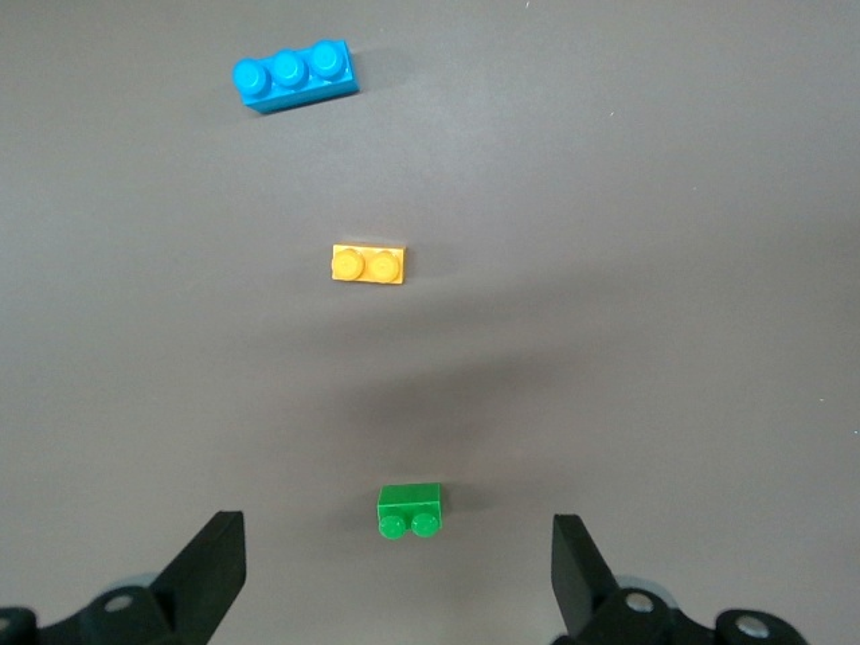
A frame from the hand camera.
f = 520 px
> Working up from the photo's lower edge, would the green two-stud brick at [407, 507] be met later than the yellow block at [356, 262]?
no
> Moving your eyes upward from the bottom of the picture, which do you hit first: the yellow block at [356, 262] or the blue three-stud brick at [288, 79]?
the yellow block
